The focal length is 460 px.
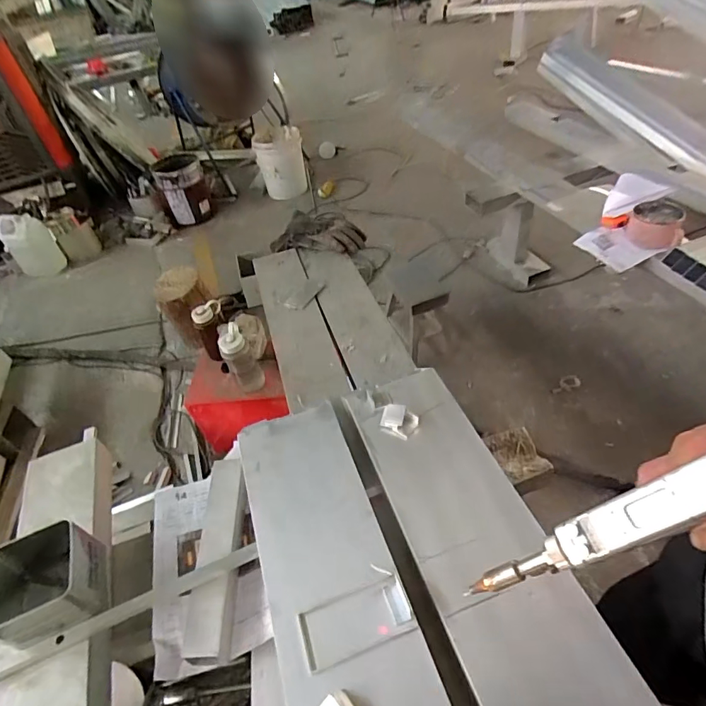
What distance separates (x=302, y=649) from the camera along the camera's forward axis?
48.2 cm

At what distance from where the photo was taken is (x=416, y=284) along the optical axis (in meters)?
1.943

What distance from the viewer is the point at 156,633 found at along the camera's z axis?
63.3cm

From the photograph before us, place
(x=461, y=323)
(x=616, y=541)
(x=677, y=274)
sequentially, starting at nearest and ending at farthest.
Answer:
(x=616, y=541)
(x=677, y=274)
(x=461, y=323)

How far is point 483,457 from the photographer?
596 mm

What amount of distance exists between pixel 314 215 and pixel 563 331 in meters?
1.566

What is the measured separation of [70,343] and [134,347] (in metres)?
0.315

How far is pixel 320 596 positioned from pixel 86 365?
71.93 inches

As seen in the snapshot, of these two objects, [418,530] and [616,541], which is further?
[418,530]

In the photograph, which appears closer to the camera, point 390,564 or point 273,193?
point 390,564

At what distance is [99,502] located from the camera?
769 mm

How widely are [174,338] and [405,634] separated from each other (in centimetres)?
180.4

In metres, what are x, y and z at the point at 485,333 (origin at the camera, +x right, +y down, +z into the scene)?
(0.558, -0.081, 1.915)

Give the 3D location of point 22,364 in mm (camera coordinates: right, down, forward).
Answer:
(-1440, 51, 1982)

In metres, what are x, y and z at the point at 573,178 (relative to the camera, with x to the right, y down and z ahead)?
(0.868, -0.684, 1.788)

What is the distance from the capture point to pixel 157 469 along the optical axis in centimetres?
157.1

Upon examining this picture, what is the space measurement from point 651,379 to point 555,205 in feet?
2.229

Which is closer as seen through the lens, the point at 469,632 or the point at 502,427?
the point at 469,632

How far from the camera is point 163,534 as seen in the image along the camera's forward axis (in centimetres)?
73.8

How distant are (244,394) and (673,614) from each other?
1.067 meters

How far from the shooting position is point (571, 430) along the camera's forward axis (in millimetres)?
1490

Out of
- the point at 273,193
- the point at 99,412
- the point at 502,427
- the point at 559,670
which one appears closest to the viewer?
the point at 559,670

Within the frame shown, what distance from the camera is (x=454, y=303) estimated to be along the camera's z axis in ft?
6.514
